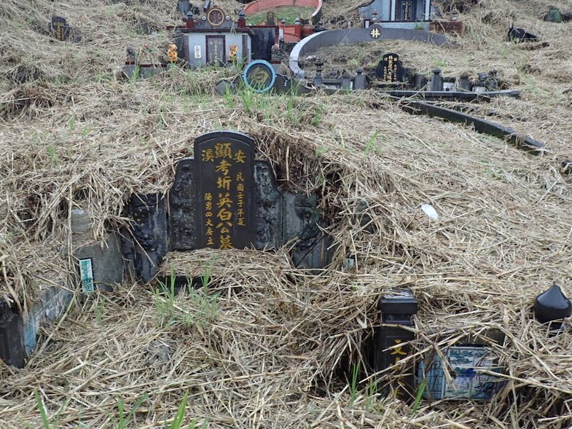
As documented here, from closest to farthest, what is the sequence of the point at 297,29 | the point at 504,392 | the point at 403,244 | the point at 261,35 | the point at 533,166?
the point at 504,392 < the point at 403,244 < the point at 533,166 < the point at 261,35 < the point at 297,29

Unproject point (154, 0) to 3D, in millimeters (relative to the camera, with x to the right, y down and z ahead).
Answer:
(-5070, -8235, 20188)

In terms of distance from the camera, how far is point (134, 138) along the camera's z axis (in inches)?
201

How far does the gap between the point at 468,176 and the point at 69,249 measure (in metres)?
3.51

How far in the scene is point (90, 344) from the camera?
334 cm

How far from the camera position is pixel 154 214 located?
4297mm

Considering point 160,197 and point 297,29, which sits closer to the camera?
point 160,197

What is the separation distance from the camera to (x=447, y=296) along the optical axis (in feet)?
10.2

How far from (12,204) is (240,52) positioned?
27.9 ft

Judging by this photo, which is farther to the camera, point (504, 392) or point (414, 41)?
point (414, 41)

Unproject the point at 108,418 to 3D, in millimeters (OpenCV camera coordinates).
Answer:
(-876, 1008, 2652)

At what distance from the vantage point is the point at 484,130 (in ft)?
22.6

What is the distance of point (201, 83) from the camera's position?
8287mm

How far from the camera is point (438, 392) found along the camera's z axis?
2.94m

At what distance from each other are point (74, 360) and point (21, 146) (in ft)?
8.33

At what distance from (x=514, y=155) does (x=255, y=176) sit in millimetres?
3114

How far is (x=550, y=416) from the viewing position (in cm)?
257

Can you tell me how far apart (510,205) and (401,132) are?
1.81 m

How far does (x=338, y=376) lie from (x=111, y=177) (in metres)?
2.43

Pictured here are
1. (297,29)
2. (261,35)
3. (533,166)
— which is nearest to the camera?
(533,166)

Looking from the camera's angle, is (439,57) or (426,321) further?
(439,57)

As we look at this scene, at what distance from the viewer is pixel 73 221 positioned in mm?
3889

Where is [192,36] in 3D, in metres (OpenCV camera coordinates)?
(-2.03, -3.87, 11.49)
